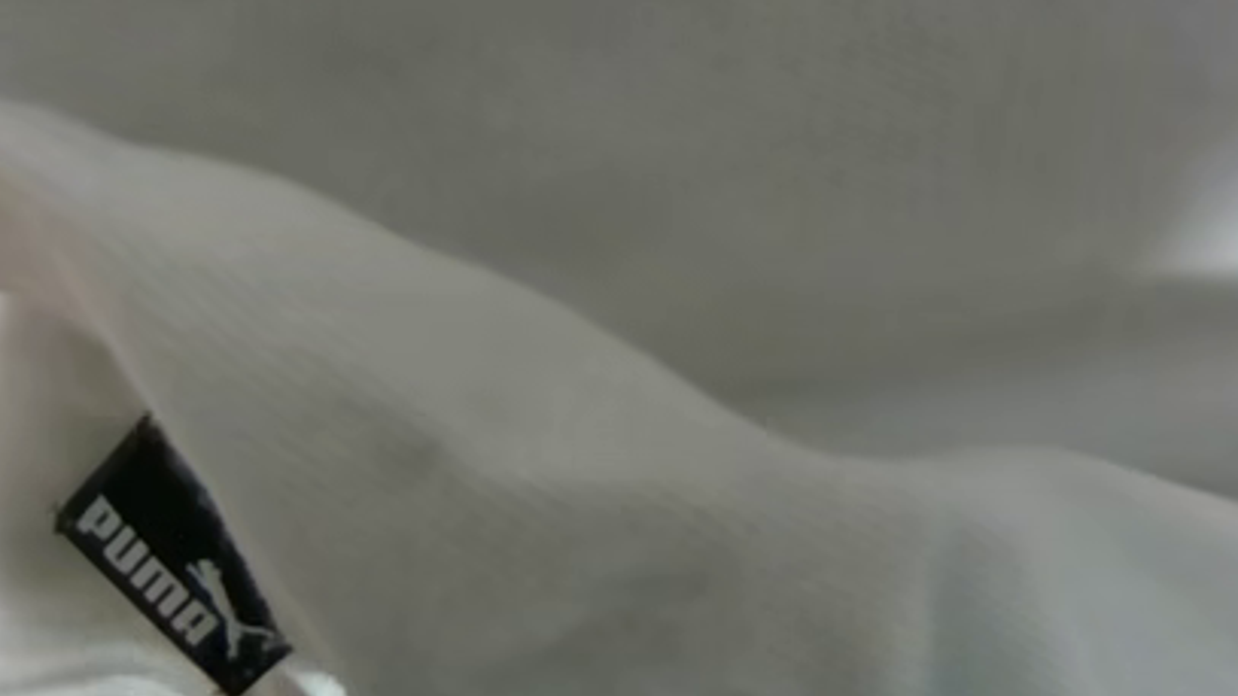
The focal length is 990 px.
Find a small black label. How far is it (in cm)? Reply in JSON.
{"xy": [135, 518], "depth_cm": 7.8}
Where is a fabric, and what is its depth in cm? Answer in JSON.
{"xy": [853, 156], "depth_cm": 6.7}
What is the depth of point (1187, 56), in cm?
6.3
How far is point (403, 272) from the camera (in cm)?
7.1
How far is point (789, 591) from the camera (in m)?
0.07
